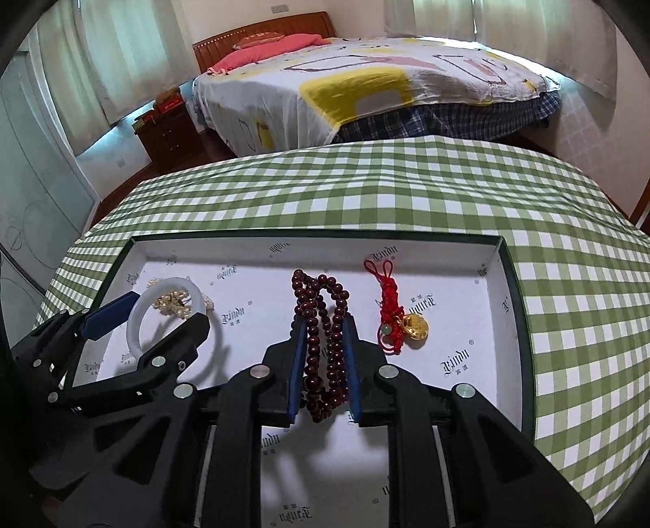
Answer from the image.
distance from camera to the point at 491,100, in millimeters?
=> Close to 487 millimeters.
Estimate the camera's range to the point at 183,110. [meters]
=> I'd say 1.43 meters.
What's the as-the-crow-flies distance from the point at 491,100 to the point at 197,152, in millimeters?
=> Just about 2025 millimeters.
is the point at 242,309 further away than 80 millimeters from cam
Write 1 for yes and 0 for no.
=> 1
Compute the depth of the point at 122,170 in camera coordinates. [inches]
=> Roughly 66 inches.
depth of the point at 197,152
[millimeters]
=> It's roughly 1736 millimeters from the lens.
